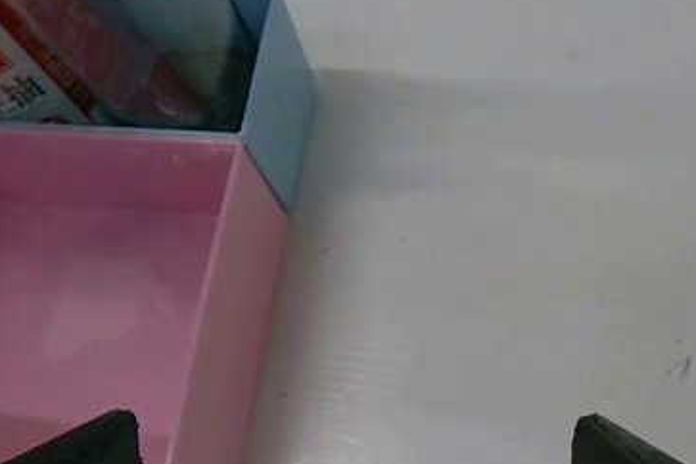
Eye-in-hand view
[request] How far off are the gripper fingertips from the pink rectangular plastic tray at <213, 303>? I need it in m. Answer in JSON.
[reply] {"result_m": 0.145}
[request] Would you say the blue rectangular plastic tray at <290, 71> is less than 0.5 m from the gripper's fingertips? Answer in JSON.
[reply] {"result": true}
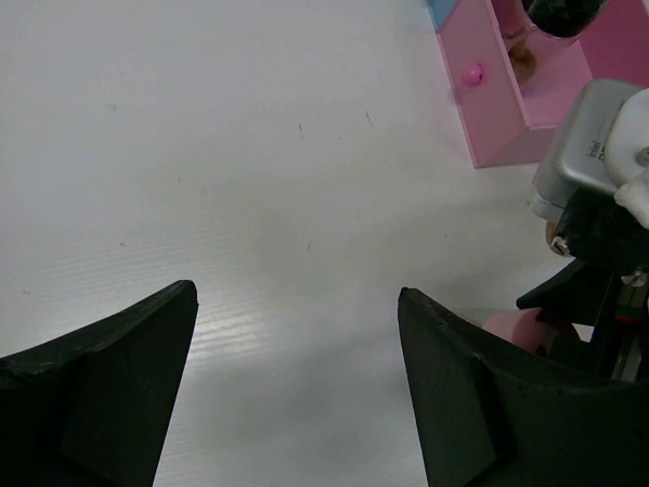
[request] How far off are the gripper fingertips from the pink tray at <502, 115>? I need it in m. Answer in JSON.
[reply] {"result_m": 0.280}
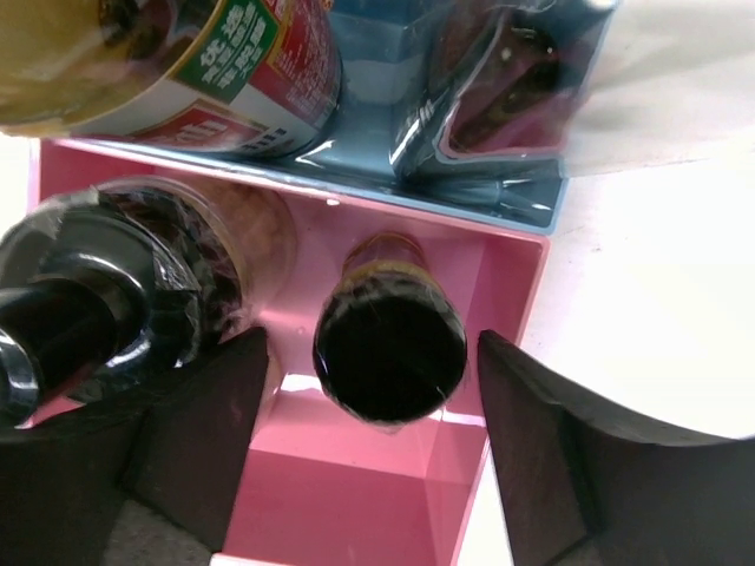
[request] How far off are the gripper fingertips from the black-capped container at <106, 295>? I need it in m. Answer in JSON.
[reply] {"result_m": 0.076}
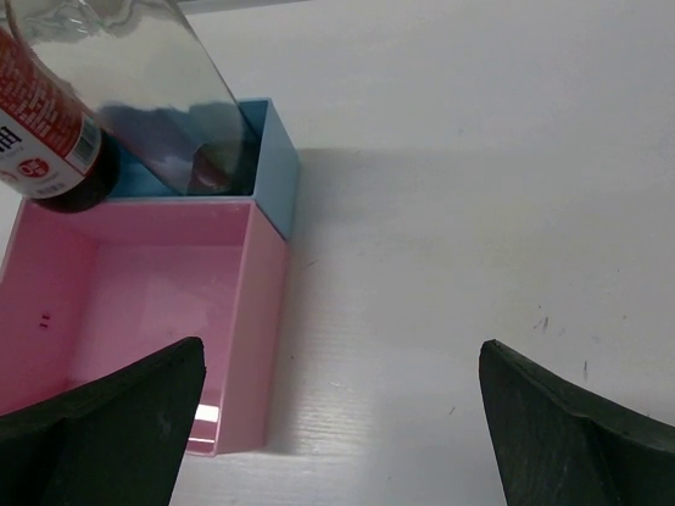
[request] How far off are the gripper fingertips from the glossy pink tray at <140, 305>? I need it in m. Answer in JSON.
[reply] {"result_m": 0.265}
